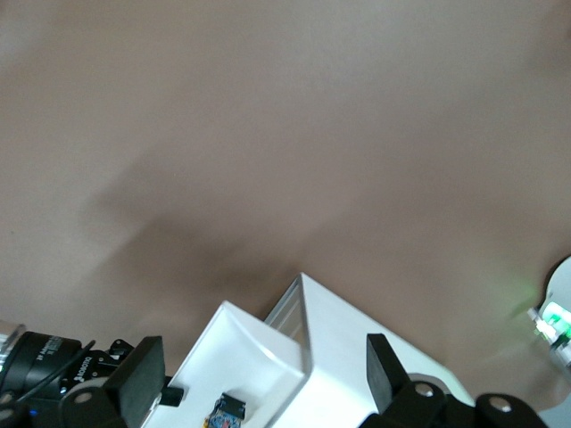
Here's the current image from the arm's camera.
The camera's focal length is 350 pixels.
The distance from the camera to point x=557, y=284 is 595 mm.
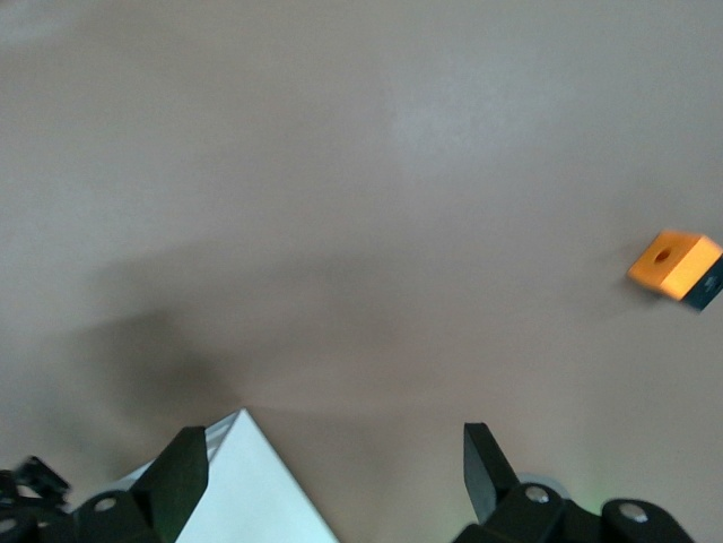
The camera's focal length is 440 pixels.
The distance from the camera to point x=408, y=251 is 604 mm.
